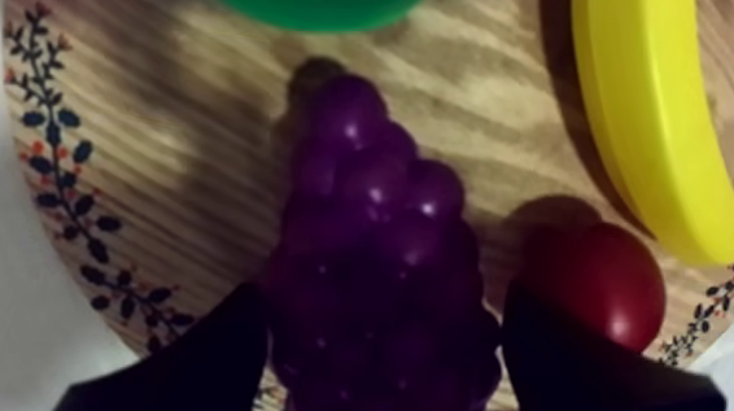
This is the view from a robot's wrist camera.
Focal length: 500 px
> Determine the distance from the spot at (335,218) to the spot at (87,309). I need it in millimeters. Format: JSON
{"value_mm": 115}
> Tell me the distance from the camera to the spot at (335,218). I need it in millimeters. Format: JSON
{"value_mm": 111}
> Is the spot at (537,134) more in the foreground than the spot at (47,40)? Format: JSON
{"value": false}
